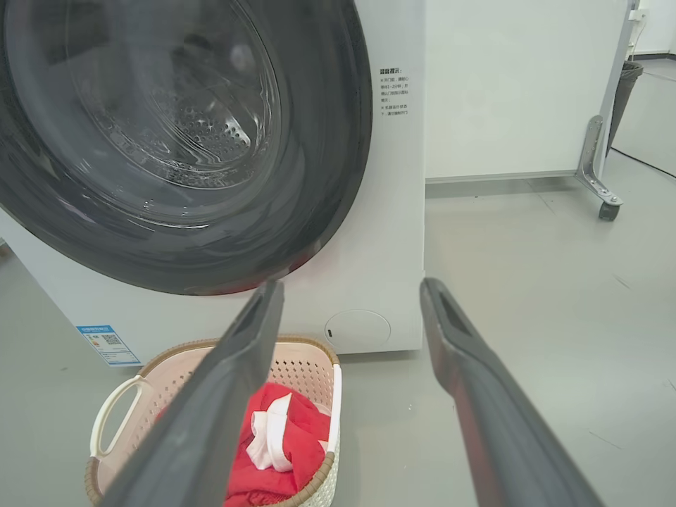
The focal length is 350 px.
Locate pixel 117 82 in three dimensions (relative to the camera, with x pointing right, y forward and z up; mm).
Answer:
(-265, 446, 207)

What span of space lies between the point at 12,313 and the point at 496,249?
1.319m

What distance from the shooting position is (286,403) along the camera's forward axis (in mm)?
473

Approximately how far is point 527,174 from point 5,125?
3.769 feet

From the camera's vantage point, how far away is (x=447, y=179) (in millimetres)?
1059

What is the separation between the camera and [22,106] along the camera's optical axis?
424mm

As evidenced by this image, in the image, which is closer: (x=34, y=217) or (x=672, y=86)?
(x=34, y=217)

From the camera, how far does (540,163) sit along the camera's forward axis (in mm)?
1013

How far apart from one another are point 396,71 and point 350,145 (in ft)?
0.285

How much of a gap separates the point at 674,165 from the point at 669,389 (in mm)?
1066

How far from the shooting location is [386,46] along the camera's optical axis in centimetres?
35.7

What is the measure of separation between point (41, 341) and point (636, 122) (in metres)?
2.382

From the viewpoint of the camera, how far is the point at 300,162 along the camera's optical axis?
419 millimetres

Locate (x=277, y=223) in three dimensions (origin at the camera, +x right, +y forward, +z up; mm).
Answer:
(-77, 452, 38)

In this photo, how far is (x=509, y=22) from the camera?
829 millimetres

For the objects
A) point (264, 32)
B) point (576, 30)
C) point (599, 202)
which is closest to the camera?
point (264, 32)

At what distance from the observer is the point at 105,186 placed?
491 mm

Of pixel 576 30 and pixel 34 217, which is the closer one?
pixel 34 217

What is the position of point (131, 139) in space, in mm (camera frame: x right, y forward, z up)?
(-272, 484, 150)

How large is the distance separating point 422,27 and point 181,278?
419 millimetres

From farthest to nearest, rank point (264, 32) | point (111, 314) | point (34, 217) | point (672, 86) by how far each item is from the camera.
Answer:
point (672, 86) → point (111, 314) → point (34, 217) → point (264, 32)

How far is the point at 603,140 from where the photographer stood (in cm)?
97.7

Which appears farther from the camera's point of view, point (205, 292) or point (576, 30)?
point (576, 30)
